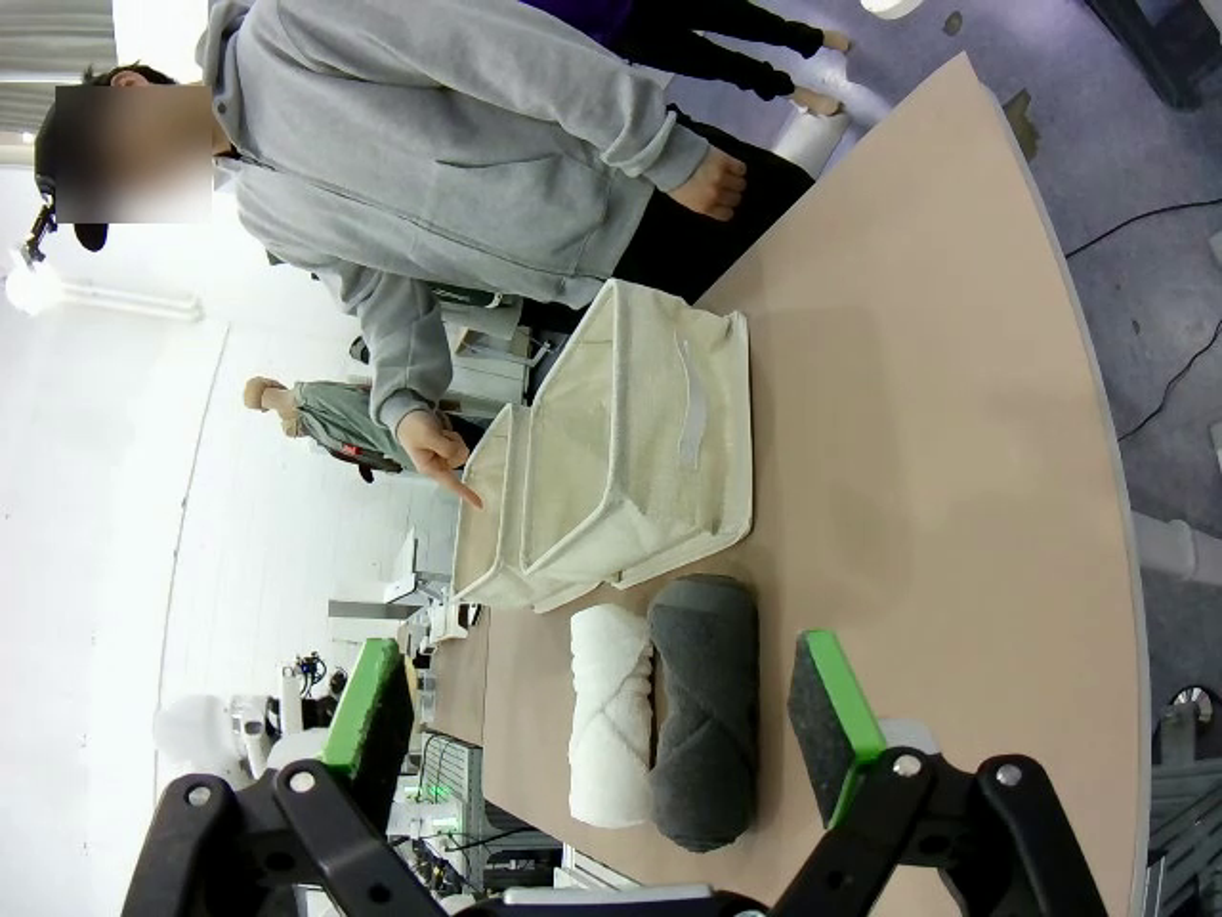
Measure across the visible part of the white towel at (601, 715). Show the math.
Real size: about 7.5 cm
Endpoints: (574, 715), (652, 717)
Size in pixels = sqrt((652 - 574)^2 + (717 - 715)^2) = 78 px
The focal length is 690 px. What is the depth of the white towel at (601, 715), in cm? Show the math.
Depth = focal length * real size / size in pixels = 690 * 7.5 / 78 = 66.3 cm
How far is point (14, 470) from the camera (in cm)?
413.2
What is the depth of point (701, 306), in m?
0.730
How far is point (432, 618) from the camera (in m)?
2.712
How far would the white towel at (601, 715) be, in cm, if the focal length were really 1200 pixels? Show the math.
Depth = focal length * real size / size in pixels = 1200 * 7.5 / 78 = 115.4 cm
